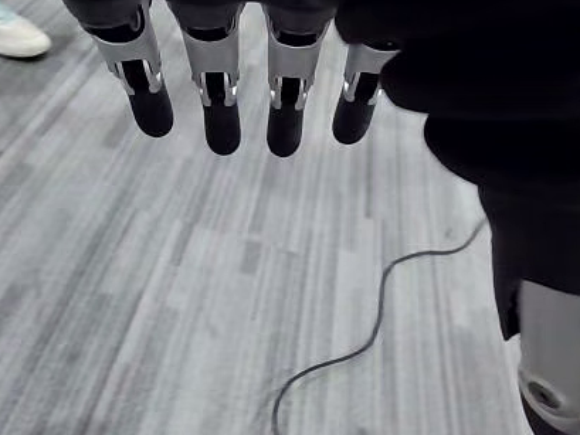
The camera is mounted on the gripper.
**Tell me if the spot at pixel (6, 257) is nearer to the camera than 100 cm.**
Yes

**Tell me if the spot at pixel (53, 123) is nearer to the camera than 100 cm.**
Yes

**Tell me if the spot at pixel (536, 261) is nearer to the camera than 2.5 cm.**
No

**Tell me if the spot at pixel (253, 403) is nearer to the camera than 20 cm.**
No

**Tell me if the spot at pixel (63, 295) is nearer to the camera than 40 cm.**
No

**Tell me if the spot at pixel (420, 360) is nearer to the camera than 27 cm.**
No

